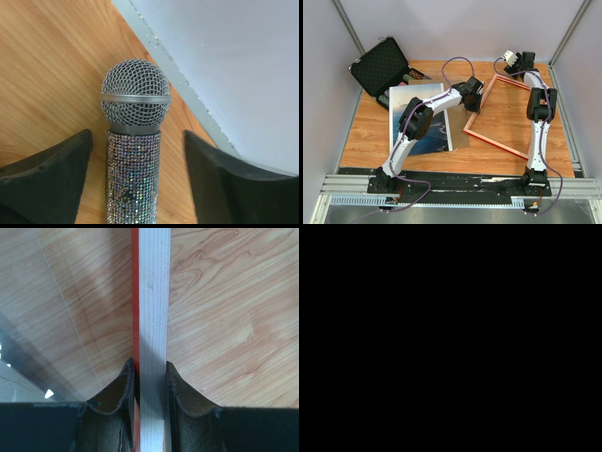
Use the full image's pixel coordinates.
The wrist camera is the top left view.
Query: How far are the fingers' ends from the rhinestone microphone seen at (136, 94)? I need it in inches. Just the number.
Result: 1.5
